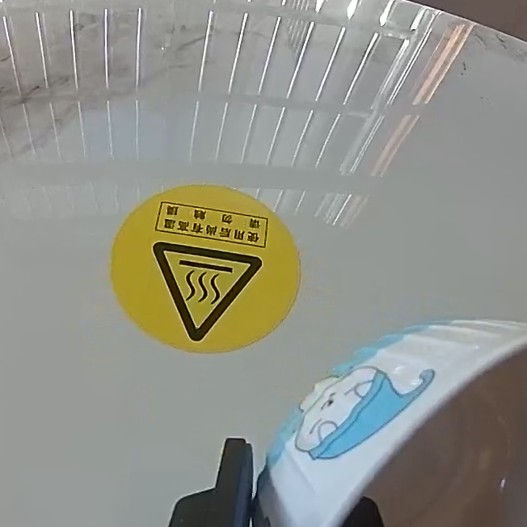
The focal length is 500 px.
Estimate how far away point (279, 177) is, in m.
0.29
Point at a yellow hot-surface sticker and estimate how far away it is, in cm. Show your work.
Pixel: (203, 260)
Endpoints: (111, 268), (299, 268)
Apparent span = 299 - 111 = 188 px
Real span: about 9.8 cm
Distance = focal length * real span / apparent span = 500 * 9.8 / 188 = 26.1 cm
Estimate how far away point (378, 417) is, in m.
0.09
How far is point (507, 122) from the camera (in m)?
0.37
